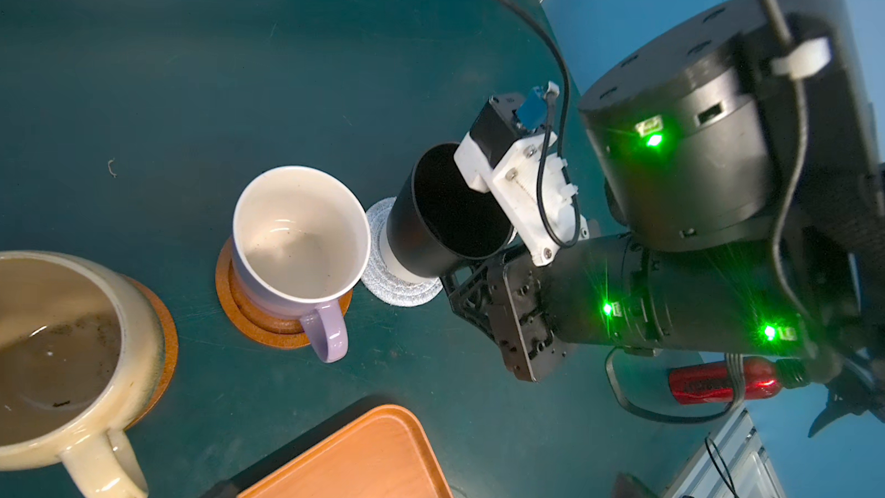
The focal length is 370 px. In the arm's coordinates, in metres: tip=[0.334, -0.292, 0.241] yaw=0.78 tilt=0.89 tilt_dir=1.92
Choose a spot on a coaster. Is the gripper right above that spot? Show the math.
Coaster: at (403, 287)
Going straight down, the gripper lands at: (284, 439)
Offset right in the image ≈ 0.096 m
Offset up in the image ≈ 0.122 m
Image right, in the arm's axes = (cos(yaw), sin(yaw)) = (cos(0.78), sin(0.78)) = (0.711, 0.703)
Image up, in the arm's axes = (-sin(yaw), cos(yaw)) = (-0.703, 0.711)
Move = offset right × image right + offset up × image up = 0.096 × (0.711, 0.703) + 0.122 × (-0.703, 0.711) = (-0.018, 0.154) m
Target = tip + move = (0.334, -0.292) + (-0.018, 0.154) = (0.316, -0.138) m
Distance to move = √((-0.018)² + 0.154²) = 0.155 m
Lined up (within 0.02 m)? 0.155 ≥ 0.02, so no
